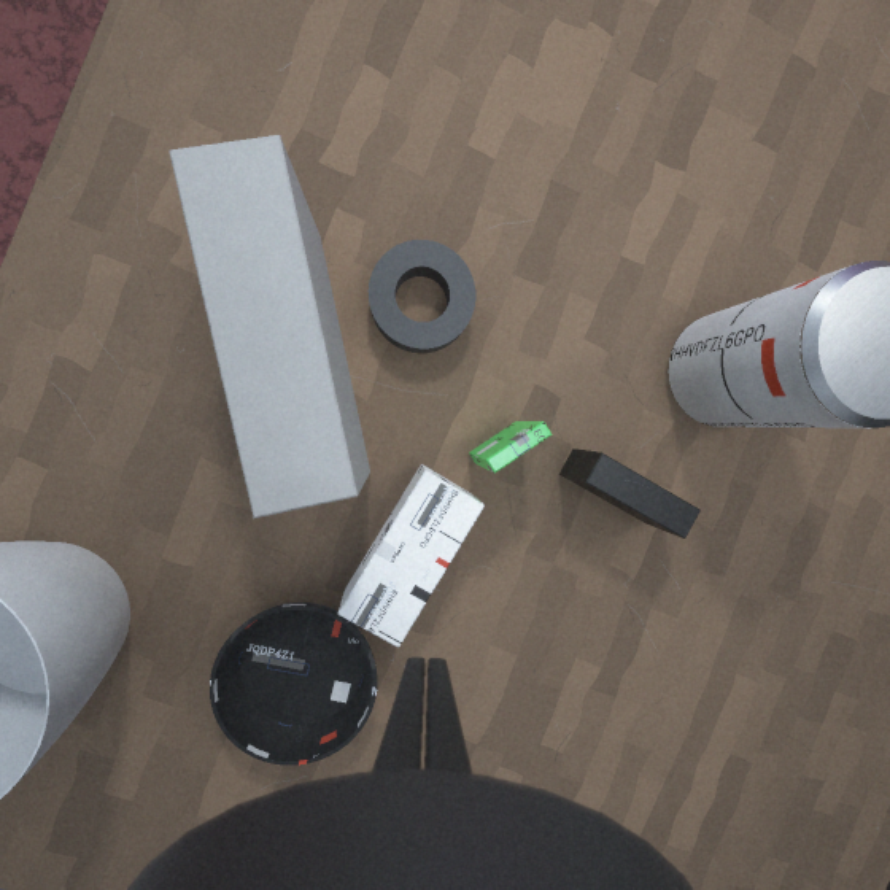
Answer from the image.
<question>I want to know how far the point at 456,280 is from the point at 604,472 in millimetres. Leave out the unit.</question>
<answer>139</answer>
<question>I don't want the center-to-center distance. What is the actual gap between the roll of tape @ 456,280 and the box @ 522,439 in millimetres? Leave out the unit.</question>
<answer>63</answer>
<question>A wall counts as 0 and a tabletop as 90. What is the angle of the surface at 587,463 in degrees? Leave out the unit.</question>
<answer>1</answer>
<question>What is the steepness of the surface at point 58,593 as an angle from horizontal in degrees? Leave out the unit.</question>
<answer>83</answer>
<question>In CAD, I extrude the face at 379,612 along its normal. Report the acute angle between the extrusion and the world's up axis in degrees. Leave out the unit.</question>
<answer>0</answer>
